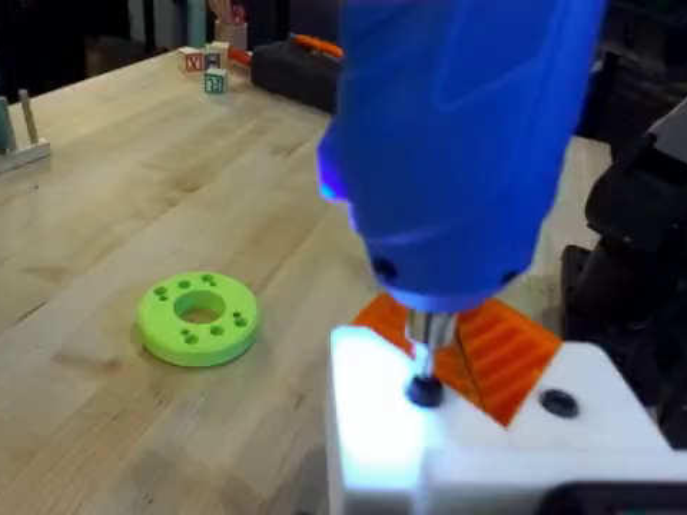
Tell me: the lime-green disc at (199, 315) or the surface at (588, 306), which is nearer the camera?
lime-green disc at (199, 315)
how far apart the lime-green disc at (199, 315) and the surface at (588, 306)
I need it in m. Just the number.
0.327
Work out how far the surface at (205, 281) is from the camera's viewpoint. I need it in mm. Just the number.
408
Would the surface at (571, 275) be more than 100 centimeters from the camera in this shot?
Nope.
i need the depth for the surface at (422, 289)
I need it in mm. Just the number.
138
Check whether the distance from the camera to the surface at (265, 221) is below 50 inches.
Yep.
